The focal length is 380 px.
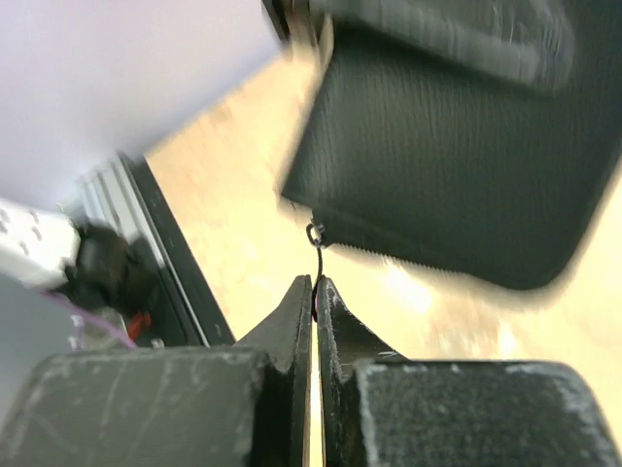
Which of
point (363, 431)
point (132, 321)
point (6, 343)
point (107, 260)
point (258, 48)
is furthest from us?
point (258, 48)

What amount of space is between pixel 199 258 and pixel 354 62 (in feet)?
1.495

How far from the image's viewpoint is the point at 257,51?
667 millimetres

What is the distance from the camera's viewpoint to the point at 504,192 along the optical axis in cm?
12.1

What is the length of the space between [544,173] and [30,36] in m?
0.633

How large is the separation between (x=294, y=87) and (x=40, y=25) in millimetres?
352

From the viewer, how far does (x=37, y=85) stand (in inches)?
21.09

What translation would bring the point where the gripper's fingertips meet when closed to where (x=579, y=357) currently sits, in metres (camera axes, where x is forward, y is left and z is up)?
(0.201, -0.243, -0.091)

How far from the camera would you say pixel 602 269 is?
37.6cm

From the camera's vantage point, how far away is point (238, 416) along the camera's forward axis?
31 millimetres

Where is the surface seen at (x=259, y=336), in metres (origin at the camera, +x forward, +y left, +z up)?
(0.088, 0.014, -0.022)

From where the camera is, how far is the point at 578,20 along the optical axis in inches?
4.53

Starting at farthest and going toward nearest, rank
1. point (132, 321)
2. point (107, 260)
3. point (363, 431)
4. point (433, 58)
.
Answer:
1. point (132, 321)
2. point (107, 260)
3. point (433, 58)
4. point (363, 431)

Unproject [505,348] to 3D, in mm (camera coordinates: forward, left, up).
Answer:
(372, -183, -107)

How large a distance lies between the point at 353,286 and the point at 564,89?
0.349m

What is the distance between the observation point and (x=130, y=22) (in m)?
0.542

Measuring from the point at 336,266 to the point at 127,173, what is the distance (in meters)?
0.431

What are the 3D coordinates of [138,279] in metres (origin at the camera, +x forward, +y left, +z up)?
(0.483, 0.229, -0.051)

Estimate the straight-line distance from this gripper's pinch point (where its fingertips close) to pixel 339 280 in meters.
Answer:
0.310

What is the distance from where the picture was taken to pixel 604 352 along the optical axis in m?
0.346

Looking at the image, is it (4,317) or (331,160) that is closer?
(331,160)

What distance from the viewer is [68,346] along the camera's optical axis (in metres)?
0.525

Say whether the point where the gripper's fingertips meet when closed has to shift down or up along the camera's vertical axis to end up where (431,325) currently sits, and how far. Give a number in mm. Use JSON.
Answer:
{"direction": "down", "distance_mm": 73}

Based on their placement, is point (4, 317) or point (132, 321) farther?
point (4, 317)

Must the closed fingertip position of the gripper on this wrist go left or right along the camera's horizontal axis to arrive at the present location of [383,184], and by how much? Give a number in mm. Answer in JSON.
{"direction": "right", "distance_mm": 22}

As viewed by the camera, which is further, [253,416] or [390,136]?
[390,136]

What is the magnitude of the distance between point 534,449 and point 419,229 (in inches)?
3.85
